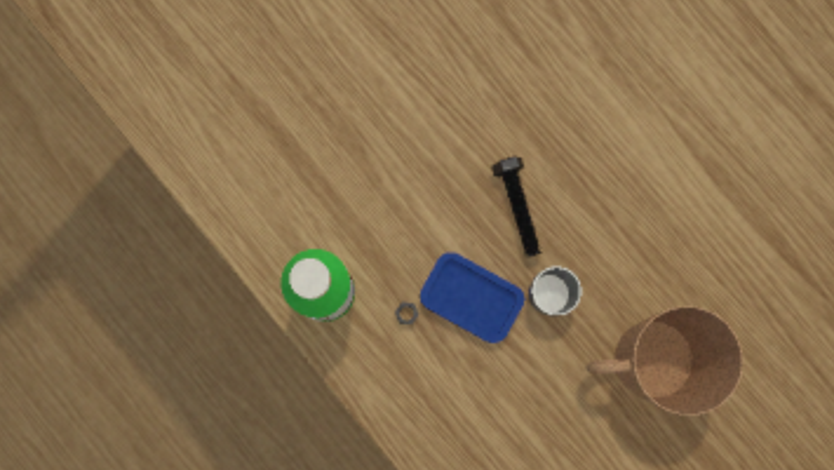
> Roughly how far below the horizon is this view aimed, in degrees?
approx. 81 deg
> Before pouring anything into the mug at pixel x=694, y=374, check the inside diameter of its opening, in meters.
approx. 0.084 m
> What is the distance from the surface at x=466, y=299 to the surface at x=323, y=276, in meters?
approx. 0.168 m
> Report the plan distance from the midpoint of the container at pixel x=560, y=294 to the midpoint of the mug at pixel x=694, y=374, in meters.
approx. 0.111 m
